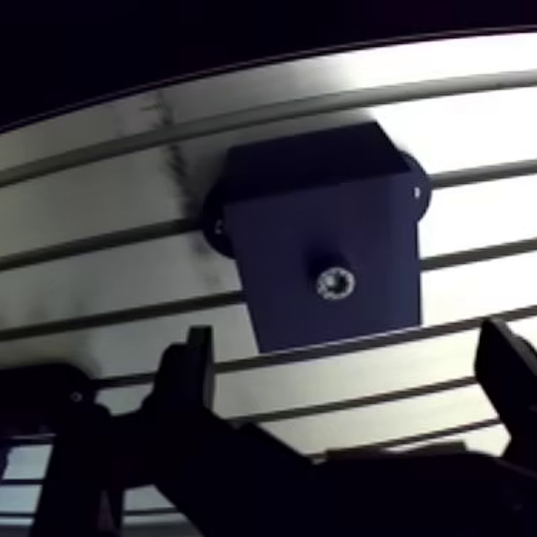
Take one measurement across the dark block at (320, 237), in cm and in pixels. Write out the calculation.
Actual size ≈ 9.6 cm
Opposite edges: (303, 134), (338, 338)
Size in pixels = √((338 − 303)² + (338 − 134)²) = 207 px
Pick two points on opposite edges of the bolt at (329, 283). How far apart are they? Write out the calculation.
Actual size ≈ 1.6 cm
Opposite edges: (316, 283), (354, 283)
Size in pixels = 354 − 316 = 38 px
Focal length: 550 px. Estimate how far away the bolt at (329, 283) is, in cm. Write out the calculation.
Depth = focal length × actual size / size in pixels = 550 × 1.6 / 38 = 23.2 cm
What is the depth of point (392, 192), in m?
0.203
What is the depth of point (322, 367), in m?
0.342
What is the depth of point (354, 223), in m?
0.210
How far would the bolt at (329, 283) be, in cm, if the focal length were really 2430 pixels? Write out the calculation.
Depth = focal length × actual size / size in pixels = 2430 × 1.6 / 38 = 102.3 cm
